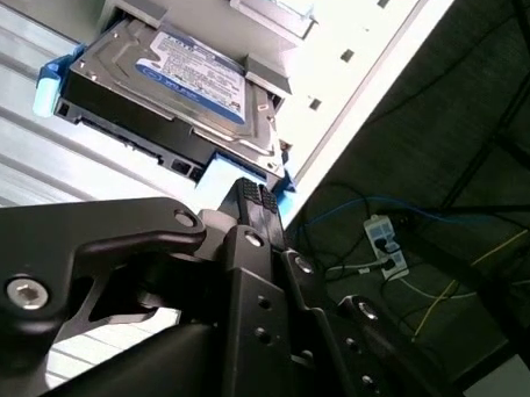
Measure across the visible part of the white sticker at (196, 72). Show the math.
True size ≈ 5.7 cm
Edges: (151, 48), (244, 97)
Size in the image = √((244 − 151)² + (97 − 48)²) = 105 px
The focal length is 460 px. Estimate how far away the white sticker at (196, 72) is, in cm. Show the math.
Distance = focal length × true size / size in the image = 460 × 5.7 / 105 = 25.0 cm
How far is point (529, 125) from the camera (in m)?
1.160
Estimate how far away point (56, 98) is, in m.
0.182
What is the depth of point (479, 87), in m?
1.121
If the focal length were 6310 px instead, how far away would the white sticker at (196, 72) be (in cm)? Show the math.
Distance = focal length × true size / size in the image = 6310 × 5.7 / 105 = 342.5 cm
